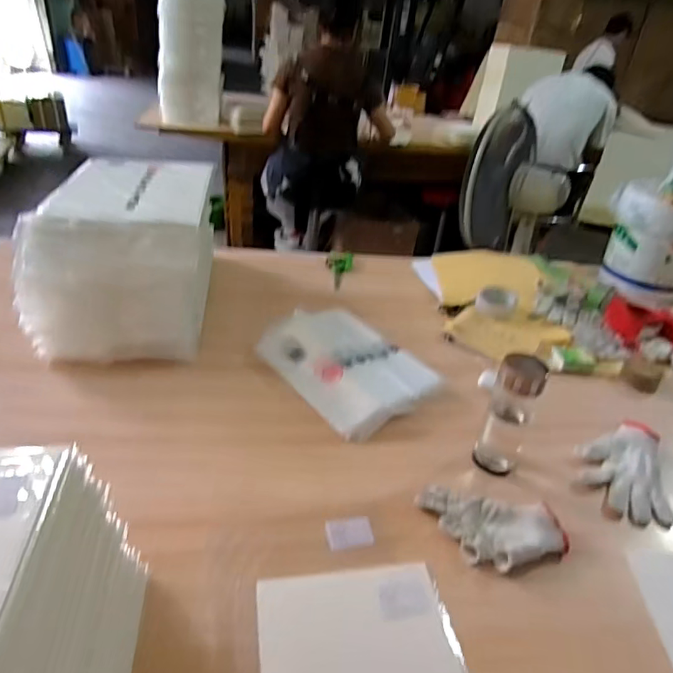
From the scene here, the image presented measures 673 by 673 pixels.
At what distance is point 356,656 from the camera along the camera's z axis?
20.65 inches

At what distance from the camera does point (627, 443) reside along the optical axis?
0.801 m

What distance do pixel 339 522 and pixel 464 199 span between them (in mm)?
1014

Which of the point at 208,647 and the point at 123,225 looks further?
the point at 123,225

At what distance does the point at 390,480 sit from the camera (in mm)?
727

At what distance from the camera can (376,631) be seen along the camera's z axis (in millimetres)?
545

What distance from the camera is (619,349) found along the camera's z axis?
1.057 m

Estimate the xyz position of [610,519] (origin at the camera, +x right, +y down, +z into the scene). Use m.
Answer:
(0.386, 0.258, 0.699)

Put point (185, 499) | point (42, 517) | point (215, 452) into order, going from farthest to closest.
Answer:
point (215, 452)
point (185, 499)
point (42, 517)

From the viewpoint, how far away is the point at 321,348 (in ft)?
3.044

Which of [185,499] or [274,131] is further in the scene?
[274,131]

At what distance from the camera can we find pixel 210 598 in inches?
22.24

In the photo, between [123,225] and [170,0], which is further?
[170,0]

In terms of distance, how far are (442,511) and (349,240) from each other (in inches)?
81.18

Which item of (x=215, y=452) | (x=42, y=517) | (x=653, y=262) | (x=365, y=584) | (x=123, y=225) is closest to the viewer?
(x=42, y=517)

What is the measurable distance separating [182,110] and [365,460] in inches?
90.72

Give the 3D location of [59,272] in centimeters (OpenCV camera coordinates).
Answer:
(-46.6, -10.8, 83.6)

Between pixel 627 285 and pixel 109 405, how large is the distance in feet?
4.137

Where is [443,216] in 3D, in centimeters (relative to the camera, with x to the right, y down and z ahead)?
(58.1, -65.3, 270.3)

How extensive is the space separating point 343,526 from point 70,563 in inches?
13.85

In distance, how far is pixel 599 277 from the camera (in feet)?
4.447

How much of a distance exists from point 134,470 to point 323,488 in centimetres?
26.7

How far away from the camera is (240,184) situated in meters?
2.675
